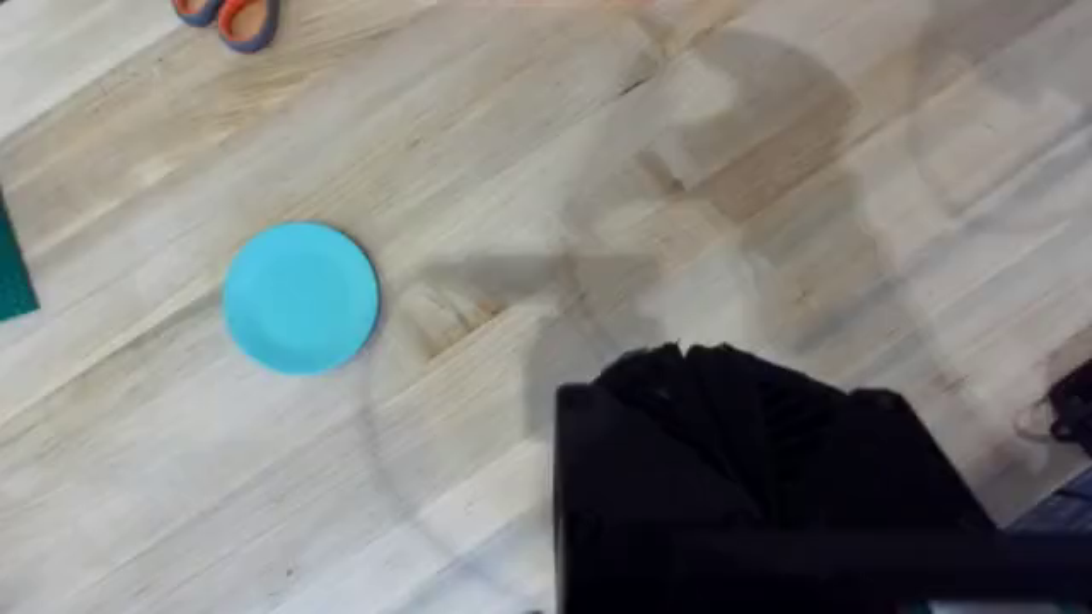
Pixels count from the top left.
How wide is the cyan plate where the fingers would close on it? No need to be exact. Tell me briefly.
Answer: For the cyan plate, the width is 12 centimetres.
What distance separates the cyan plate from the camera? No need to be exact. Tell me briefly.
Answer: In camera coordinates, the cyan plate has a depth of 47 centimetres.
